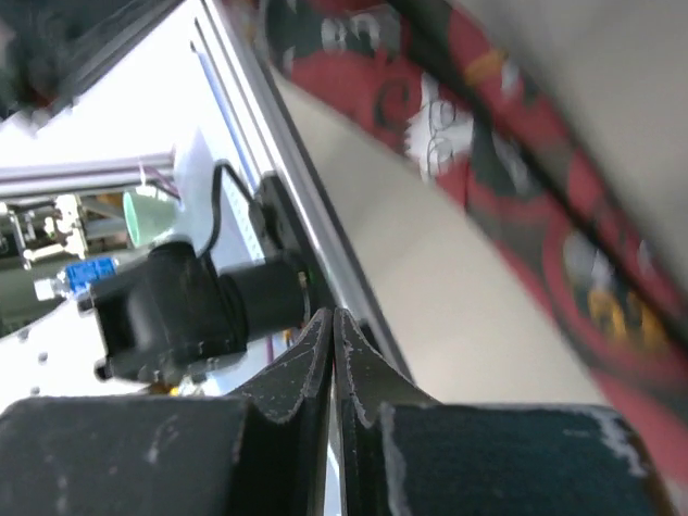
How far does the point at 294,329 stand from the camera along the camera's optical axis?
14.85 inches

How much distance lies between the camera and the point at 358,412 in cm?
6.7

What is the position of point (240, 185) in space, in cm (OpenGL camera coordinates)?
(-10.2, 7.2, -41.9)

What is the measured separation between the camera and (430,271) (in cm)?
23.8

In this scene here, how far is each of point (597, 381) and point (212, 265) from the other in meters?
0.25

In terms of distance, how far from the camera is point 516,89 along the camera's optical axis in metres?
0.16

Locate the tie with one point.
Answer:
(517, 181)

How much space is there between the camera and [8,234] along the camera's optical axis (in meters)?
3.02

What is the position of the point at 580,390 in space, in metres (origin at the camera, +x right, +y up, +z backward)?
(0.100, -0.056, -0.178)

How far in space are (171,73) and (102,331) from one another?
358mm

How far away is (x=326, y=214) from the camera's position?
318 mm

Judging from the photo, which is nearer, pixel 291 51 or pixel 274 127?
pixel 291 51

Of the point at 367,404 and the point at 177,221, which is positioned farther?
the point at 177,221

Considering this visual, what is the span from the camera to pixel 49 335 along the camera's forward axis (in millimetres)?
263

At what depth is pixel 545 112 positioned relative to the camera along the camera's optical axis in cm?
16.2

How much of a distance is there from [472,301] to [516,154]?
81 millimetres

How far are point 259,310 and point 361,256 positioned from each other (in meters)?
0.09

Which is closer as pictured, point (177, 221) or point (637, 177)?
point (637, 177)
